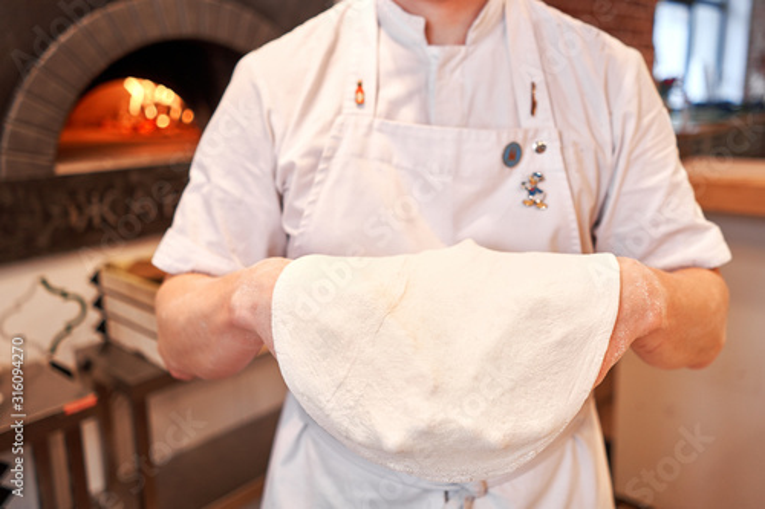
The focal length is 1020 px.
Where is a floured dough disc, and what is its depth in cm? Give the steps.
Pixel: (444, 352)
Edges: (279, 358), (606, 346)
Size in the image = sqrt((606 - 279)^2 + (358 - 346)^2) = 327 px
True size ≈ 31.0 cm
Distance = focal length * true size / size in the image = 1020 * 31.0 / 327 = 96.7 cm
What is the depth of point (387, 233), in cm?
112.7
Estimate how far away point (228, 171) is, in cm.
113.0
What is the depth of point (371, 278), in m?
0.968
